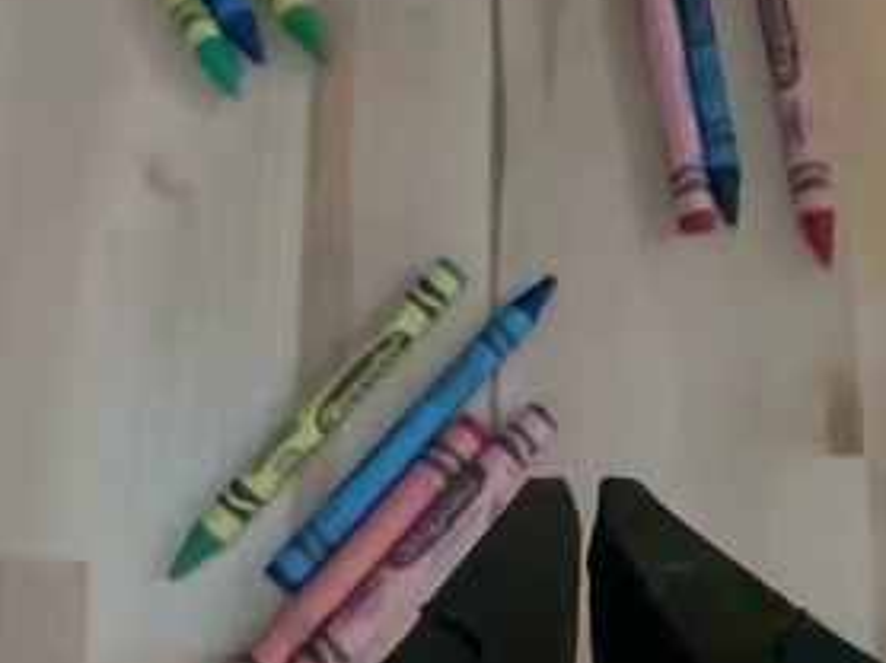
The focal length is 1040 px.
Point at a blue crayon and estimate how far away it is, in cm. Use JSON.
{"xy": [310, 543], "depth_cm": 22.4}
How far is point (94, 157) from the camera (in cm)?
24.2
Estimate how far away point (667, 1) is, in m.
0.251
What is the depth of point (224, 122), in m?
0.246
